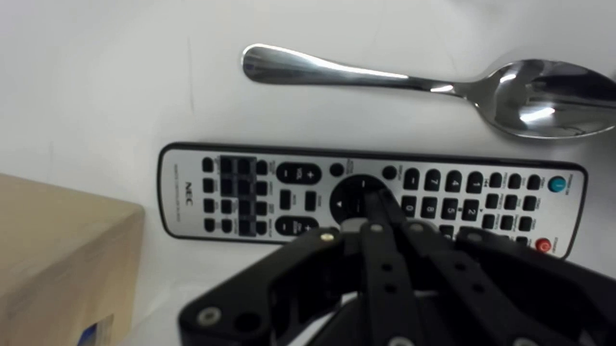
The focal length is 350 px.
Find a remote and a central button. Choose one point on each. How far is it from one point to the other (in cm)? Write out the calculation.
Remote: at (247, 193), depth ≈ 17.9 cm
Central button: at (347, 207), depth ≈ 17.7 cm
Difference across the image ≈ 5.1 cm
Depth difference = 17.9 - 17.7 = 0.2 cm
Total distance = √(difference across the image² + depth difference²) = √(5.1² + 0.2²) = 5.1 cm
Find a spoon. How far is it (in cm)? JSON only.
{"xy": [544, 99], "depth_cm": 16.4}
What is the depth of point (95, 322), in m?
0.166
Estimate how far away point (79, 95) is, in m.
0.186
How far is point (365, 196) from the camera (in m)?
0.157
